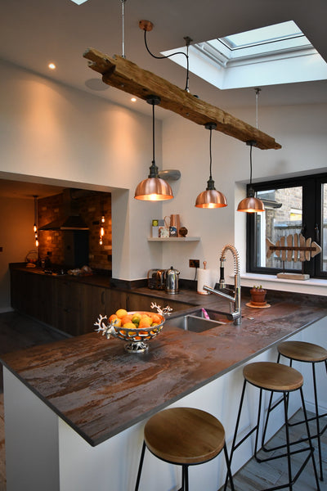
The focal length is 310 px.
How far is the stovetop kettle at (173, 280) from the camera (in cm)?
352.9
